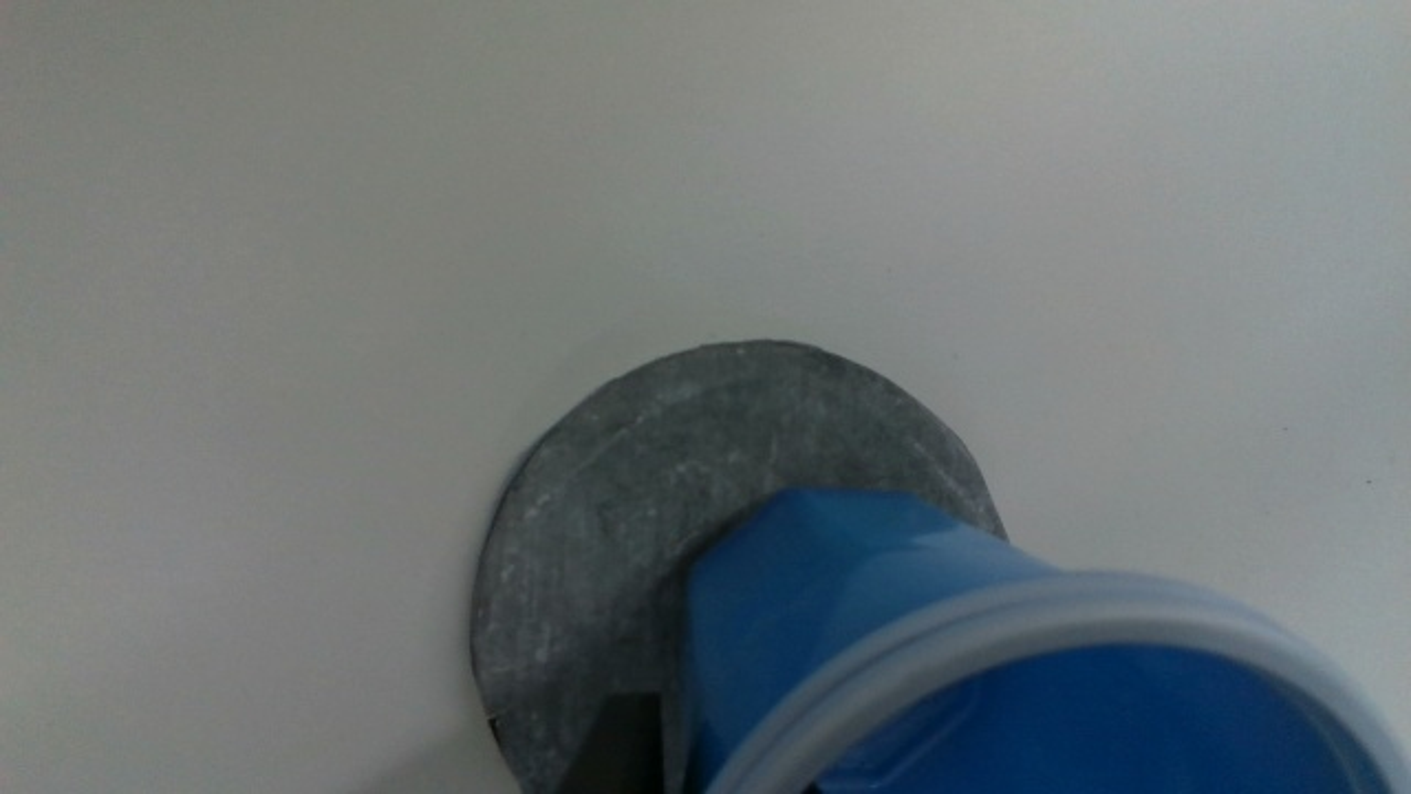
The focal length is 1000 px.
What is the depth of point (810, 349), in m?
0.155
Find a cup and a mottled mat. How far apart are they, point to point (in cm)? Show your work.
Cup: pixel (927, 642), depth ≈ 15.4 cm
Mottled mat: pixel (664, 508), depth ≈ 15.4 cm
Gap in the image plane ≈ 4.5 cm
Depth gap = 15.4 − 15.4 = 0.0 cm
Straight-line distance = √(gap in the image plane² + depth gap²) = √(4.5² + 0.0²) = 4.5 cm
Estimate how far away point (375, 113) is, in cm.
14.1
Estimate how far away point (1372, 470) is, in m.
0.166
